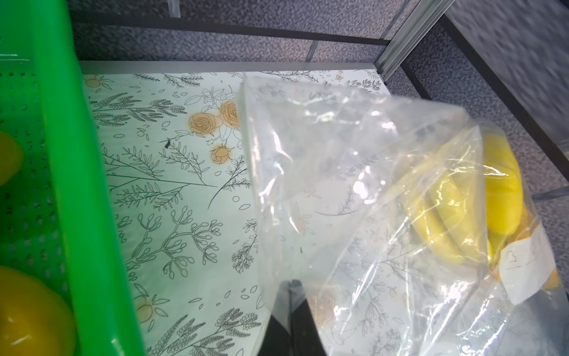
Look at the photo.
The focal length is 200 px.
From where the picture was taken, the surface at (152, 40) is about 23 cm away.
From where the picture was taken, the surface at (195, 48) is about 26 cm away.
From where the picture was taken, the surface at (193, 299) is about 15 cm away.
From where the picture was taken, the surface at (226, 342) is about 15 cm away.
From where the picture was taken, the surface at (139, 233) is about 16 cm away.
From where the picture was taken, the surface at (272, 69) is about 29 cm away.
